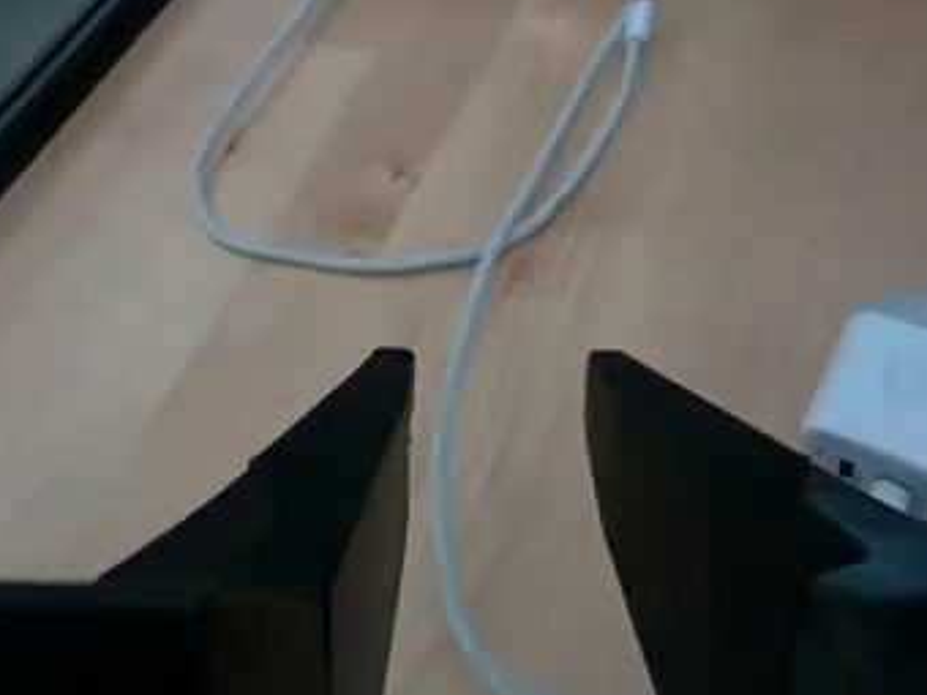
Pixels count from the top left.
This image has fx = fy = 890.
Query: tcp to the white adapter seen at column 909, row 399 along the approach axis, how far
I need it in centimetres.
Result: 7 cm more.
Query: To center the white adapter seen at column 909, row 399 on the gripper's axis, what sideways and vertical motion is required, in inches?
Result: Go 4 in right and 2 in down.
